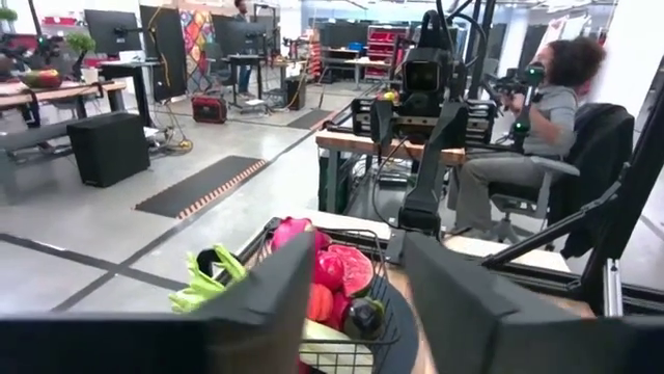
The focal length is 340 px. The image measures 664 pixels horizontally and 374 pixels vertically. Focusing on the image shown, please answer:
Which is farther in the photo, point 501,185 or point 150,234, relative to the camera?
point 150,234

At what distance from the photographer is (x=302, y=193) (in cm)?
310.7

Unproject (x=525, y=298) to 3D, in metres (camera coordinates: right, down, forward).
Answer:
(0.037, 0.021, 0.064)

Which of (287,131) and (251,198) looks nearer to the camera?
(251,198)

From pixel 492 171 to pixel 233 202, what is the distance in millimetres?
2042

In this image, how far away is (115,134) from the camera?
3.085 meters

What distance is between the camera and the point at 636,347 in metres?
0.035

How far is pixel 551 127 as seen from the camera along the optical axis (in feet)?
5.651

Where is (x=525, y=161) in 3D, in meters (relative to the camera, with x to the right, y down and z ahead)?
(1.093, -0.161, 1.906)

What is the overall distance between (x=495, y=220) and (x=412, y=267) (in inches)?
96.84

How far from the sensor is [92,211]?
2.662 m

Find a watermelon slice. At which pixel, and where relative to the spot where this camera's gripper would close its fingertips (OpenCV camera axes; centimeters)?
[354,267], offset (2.6, 12.0, 49.1)

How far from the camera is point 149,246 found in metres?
2.266

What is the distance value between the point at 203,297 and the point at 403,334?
1.184 ft

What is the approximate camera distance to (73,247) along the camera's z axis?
2.214 m

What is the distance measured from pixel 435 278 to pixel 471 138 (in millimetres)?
402

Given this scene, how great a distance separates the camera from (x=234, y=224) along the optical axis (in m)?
2.564

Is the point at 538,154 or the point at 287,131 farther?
the point at 287,131

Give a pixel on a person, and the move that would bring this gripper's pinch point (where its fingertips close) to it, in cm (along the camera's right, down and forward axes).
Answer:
(540, 114), offset (106.0, -40.8, 162.2)
